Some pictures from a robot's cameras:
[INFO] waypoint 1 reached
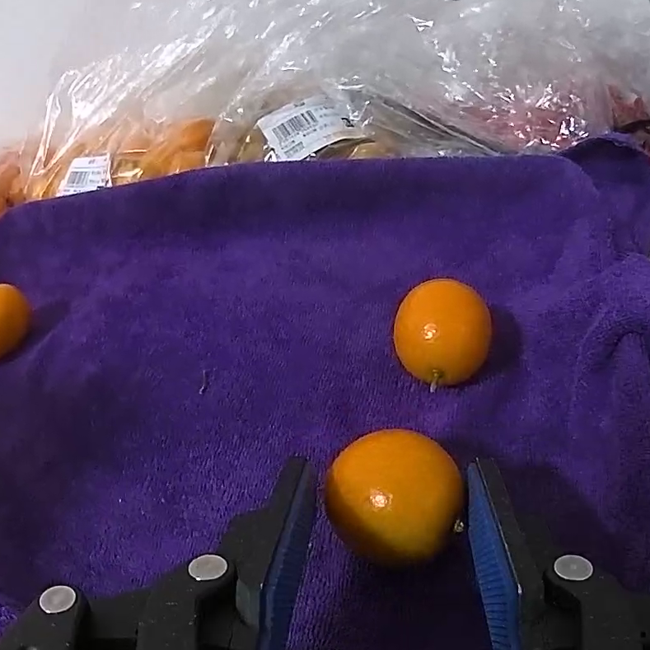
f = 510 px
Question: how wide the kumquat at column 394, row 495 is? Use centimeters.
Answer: 3.2 cm

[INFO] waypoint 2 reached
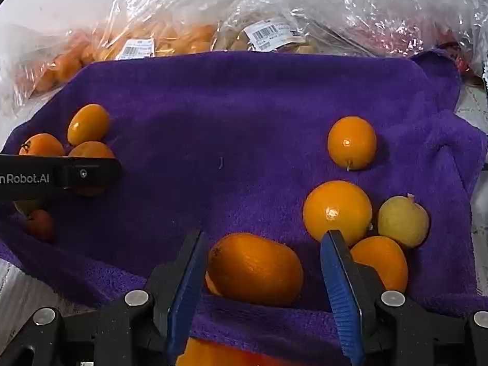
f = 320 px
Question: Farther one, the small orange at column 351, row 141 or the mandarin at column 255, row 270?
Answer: The small orange

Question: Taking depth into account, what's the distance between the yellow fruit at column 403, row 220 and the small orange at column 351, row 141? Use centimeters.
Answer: 6.1 cm

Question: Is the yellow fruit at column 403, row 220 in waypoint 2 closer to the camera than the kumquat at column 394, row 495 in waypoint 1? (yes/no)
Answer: No

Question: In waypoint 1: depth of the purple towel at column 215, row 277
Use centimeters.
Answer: 21.9 cm

